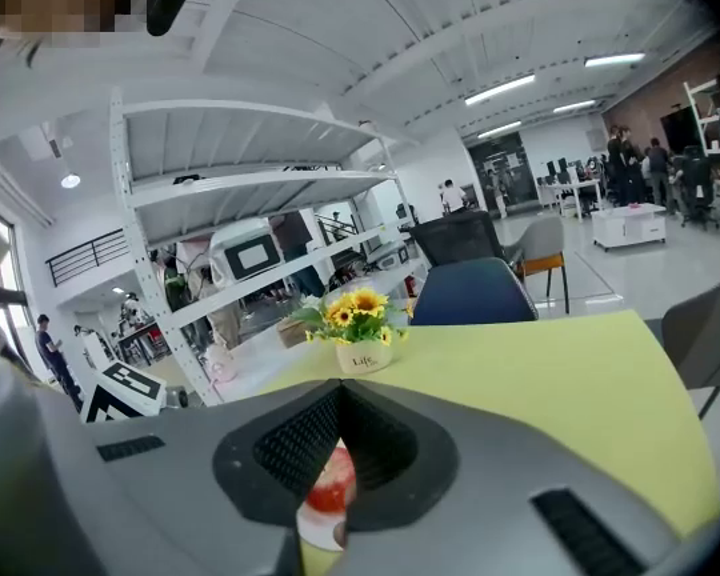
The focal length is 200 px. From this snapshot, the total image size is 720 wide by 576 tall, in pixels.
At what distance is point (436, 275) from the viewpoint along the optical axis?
2.565 feet

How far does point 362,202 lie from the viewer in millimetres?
2111

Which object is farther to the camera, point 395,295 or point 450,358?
point 395,295

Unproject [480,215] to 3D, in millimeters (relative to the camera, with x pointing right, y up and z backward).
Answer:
(557, 326, -831)

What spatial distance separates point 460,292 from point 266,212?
1.377 metres

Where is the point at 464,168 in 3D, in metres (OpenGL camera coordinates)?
(2.680, 2.953, -4.369)

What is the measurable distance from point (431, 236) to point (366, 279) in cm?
80.5

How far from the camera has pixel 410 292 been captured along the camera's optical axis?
94.20 inches

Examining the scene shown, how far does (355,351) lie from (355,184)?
4.867ft

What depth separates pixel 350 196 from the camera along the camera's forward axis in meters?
2.007

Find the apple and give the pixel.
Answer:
(332, 476)

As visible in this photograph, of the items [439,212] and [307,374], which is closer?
[307,374]

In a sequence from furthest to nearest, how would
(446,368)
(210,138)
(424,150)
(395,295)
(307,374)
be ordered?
1. (424,150)
2. (395,295)
3. (210,138)
4. (307,374)
5. (446,368)

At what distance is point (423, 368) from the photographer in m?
0.380

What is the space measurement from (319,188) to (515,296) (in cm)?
124.9

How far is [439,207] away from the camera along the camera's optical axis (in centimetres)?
505.3

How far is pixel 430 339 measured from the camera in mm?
459

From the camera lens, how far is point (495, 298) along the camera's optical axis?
613mm
